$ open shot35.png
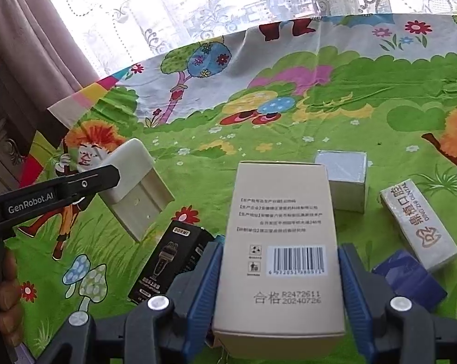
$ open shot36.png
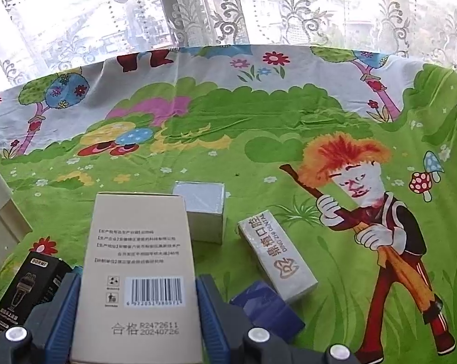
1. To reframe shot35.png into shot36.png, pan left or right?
Right
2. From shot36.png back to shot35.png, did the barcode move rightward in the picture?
Yes
